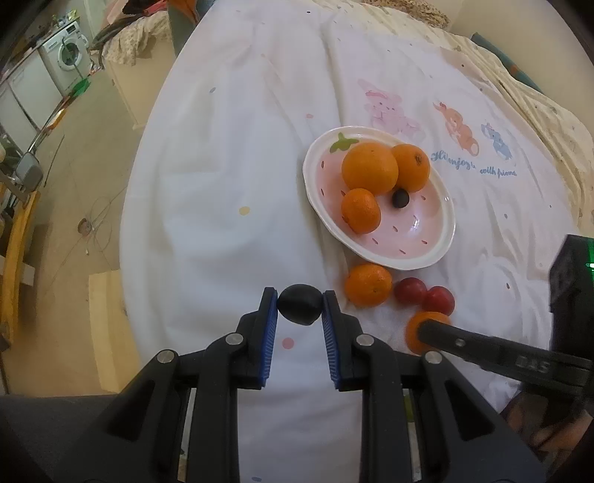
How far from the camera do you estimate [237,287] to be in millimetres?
181

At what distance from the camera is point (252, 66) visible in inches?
11.68

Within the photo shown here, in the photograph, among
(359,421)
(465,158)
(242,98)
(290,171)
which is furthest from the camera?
(465,158)

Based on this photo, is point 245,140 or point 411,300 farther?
point 245,140

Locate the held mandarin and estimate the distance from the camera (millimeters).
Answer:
(412, 331), 163 millimeters

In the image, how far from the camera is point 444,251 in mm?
213

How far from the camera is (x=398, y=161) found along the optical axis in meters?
0.236

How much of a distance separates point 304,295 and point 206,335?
10.3 cm

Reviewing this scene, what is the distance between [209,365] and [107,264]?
89.4 centimetres

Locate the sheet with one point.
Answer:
[223,186]

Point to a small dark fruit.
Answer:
(401, 198)

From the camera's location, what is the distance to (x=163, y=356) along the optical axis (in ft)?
0.206

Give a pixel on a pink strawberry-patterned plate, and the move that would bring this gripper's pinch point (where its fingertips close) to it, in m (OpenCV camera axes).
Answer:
(431, 260), offset (0.137, -0.012, 0.077)

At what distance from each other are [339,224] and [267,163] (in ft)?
0.326

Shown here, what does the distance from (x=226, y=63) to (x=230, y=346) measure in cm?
37.0

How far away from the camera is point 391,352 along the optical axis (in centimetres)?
6.9

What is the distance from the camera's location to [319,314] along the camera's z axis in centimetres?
11.4

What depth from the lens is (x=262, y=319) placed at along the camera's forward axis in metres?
0.090

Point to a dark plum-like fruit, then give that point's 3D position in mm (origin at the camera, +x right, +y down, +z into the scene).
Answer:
(299,305), at (0, 34, 112)

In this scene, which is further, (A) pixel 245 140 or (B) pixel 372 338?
(A) pixel 245 140

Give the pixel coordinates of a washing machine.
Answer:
(69, 60)

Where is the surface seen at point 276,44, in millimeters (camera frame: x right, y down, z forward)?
(-46, -398, 341)

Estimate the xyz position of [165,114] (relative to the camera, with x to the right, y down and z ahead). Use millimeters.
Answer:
(-179, -168, 237)
